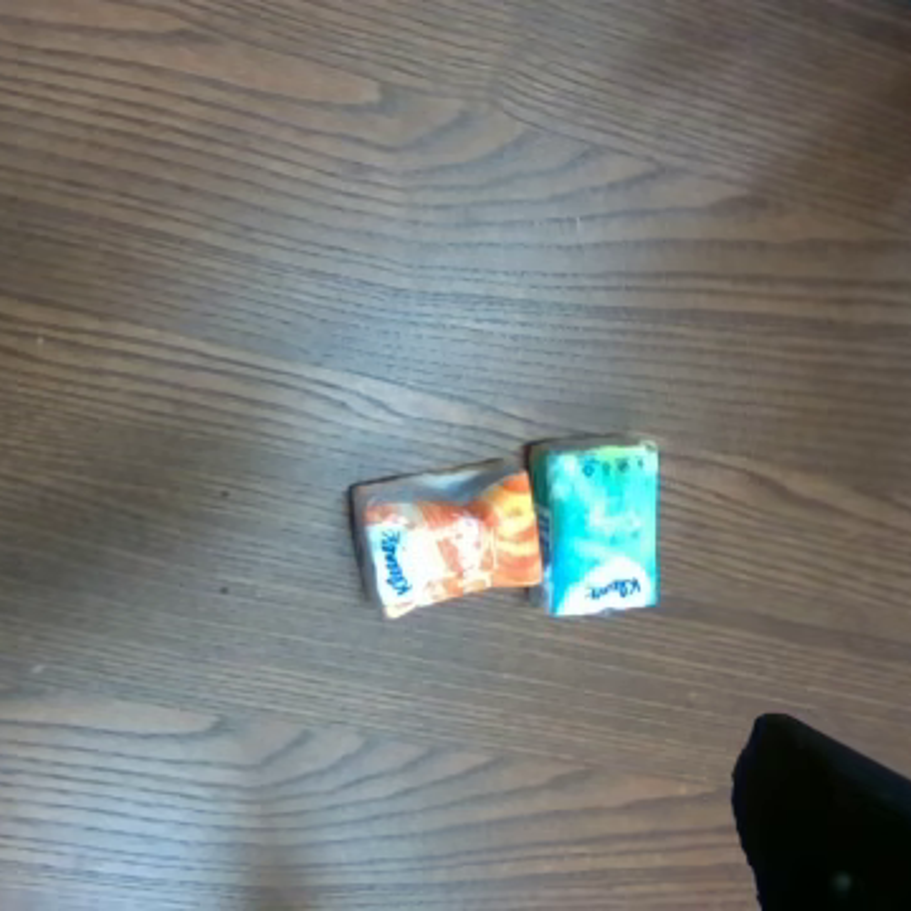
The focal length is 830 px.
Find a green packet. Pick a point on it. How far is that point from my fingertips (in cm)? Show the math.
Where the fingertips would meet: at (338, 749), depth ≈ 9.5 cm
Green packet: at (590, 469), depth ≈ 34.9 cm
Ahead = object depth - fingertip depth = 34.9 - 9.5 = 25.4 cm
Right of the fingertips ≈ 10.5 cm
Down from the fingertips ≈ -2.9 cm
Total distance = sqrt(ahead^2 + right^2 + down^2) = sqrt(25.4^2 + 10.5^2 + (-2.9)^2) = 27.6 cm
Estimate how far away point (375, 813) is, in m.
0.386
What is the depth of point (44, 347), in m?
0.339
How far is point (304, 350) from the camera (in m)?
0.354
